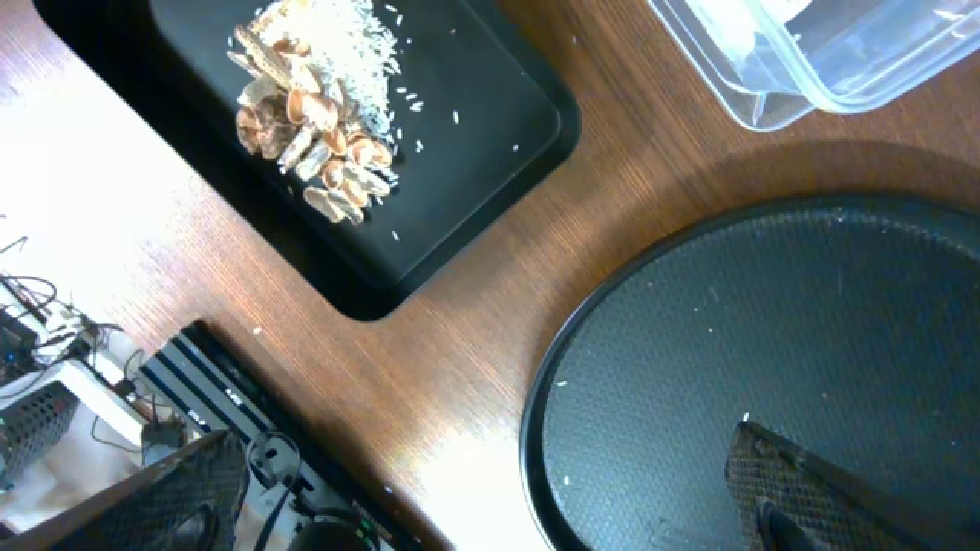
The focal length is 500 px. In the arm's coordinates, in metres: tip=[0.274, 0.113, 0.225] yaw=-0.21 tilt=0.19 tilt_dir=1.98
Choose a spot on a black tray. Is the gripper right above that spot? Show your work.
Black tray: pixel (150, 43)
Where the gripper would land: (531, 220)
Offset right in the image: about -0.242 m
Offset up in the image: about 0.107 m
Image right, in the arm's axes = (cos(yaw), sin(yaw)) = (cos(-0.21), sin(-0.21)) = (0.978, -0.208)
Image up, in the arm's axes = (-sin(yaw), cos(yaw)) = (0.208, 0.978)
Move = offset right * image right + offset up * image up = -0.242 * (0.978, -0.208) + 0.107 * (0.208, 0.978) = (-0.214, 0.155) m
New position = tip + move = (0.274, 0.113) + (-0.214, 0.155) = (0.060, 0.268) m
Distance to move = sqrt((-0.214)^2 + 0.155^2) = 0.264 m
Lined up (within 0.02 m)? 0.264 >= 0.02, so no
